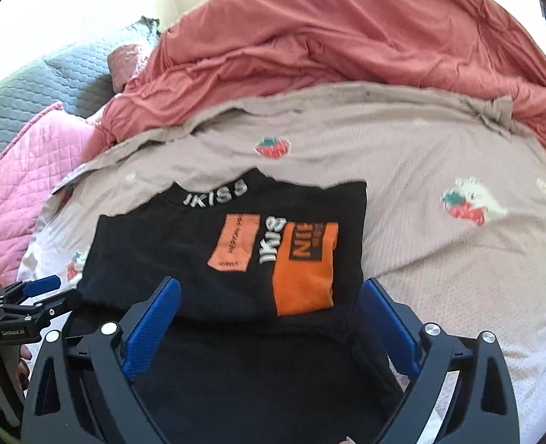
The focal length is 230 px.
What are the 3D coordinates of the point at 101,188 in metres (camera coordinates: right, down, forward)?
(-0.389, -0.075, 0.417)

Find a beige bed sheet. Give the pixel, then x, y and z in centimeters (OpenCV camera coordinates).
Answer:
(442, 150), at (26.3, -10.9, 27.4)

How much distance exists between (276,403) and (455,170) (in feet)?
1.118

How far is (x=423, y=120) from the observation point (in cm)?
33.6

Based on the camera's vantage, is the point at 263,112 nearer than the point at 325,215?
No

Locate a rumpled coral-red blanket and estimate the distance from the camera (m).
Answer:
(348, 33), 0.372 m

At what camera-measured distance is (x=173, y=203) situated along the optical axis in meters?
0.308

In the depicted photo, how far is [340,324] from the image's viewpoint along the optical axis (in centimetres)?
15.9

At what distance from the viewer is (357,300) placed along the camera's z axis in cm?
16.7

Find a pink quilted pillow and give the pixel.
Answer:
(28, 154)

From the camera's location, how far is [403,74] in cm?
35.0

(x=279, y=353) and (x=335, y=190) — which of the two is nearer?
(x=279, y=353)

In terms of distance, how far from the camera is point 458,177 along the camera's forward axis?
9.18 inches

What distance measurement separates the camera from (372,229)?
0.729ft

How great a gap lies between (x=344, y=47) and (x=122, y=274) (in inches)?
22.01

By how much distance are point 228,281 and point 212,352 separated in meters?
0.066

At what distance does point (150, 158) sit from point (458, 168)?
1.883 feet

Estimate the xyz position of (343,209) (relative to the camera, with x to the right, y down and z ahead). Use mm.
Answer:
(71, -13, 226)

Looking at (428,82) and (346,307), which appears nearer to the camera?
(346,307)

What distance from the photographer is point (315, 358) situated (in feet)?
0.496

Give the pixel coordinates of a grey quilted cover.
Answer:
(39, 82)
